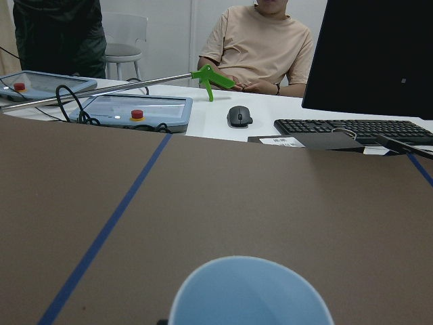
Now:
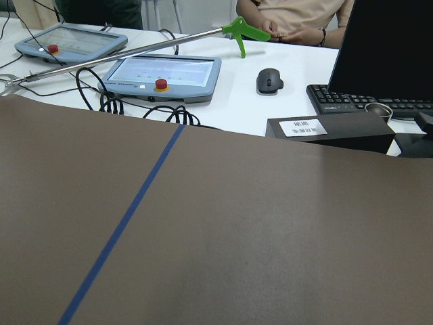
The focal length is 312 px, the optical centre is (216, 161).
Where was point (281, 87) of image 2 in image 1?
[251, 122]
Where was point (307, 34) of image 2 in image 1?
[264, 88]
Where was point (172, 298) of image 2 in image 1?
[188, 272]
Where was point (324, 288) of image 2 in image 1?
[344, 254]
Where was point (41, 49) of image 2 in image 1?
[6, 87]
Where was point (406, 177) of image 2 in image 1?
[387, 170]
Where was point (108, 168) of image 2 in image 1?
[96, 167]
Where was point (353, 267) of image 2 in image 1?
[365, 236]
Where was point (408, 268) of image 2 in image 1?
[414, 234]
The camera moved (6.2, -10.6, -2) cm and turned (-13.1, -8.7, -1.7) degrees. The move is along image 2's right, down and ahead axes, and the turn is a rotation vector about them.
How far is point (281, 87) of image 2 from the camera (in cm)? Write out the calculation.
Same point in image 1: (251, 122)
Lens distortion: small
Corrected for the turn = (251, 122) rotated by (13.1, 8.7, 1.7) degrees = (306, 45)
Parallax in y = 45 - 87 = -42 px
Pixels from centre = 45 - 161 = -116 px
Depth = (focal length × move down - pixels from centre × move ahead) / parallax = (312 × (-10.6) - (-116) × (-2)) / (-42) = (-3307.2 - 232) / (-42) = -3539.2 / (-42) = 84.3 cm
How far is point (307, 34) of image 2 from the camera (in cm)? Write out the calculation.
Same point in image 1: (264, 88)
Lens distortion: small
Corrected for the turn = (264, 88) rotated by (13.1, 8.7, 1.7) degrees = (324, 5)
Parallax in y = 5 - 34 = -29 px
Pixels from centre = 5 - 161 = -156 px
Depth = (focal length × move down - pixels from centre × move ahead) / parallax = (312 × (-10.6) - (-156) × (-2)) / (-29) = (-3307.2 - 312) / (-29) = -3619.2 / (-29) = 124.8 cm
